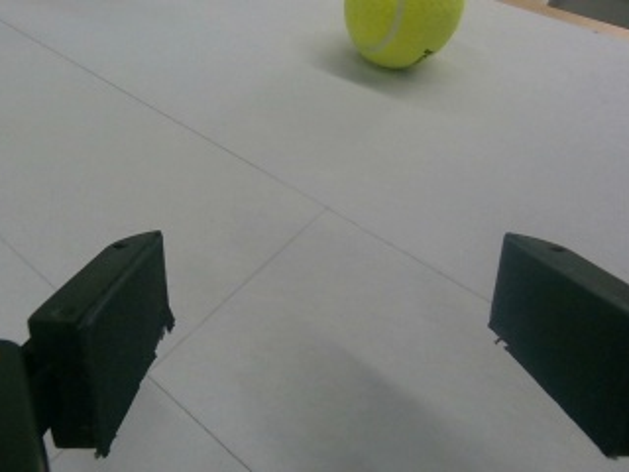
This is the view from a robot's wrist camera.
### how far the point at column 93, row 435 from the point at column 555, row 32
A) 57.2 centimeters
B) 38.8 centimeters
B

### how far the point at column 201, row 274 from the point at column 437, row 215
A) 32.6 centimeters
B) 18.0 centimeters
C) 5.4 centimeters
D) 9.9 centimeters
D

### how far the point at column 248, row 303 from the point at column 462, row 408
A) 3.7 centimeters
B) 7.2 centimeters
B

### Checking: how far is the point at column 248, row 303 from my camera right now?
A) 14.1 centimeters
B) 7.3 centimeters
A

